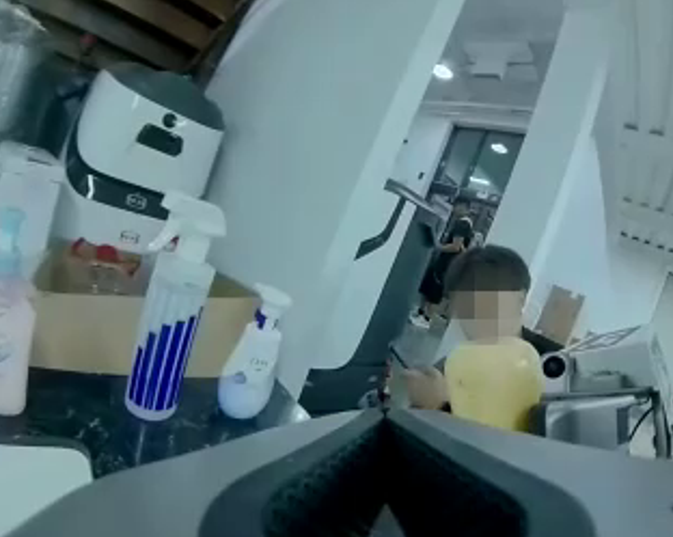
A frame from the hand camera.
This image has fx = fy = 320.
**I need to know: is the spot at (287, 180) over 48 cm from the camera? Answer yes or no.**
Yes.

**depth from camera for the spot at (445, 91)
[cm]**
515 cm.

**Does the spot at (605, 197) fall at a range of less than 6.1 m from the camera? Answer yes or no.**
Yes.

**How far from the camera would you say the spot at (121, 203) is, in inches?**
41 in.

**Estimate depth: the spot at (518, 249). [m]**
1.26 m.

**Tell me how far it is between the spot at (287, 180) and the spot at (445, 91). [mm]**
5471 mm.

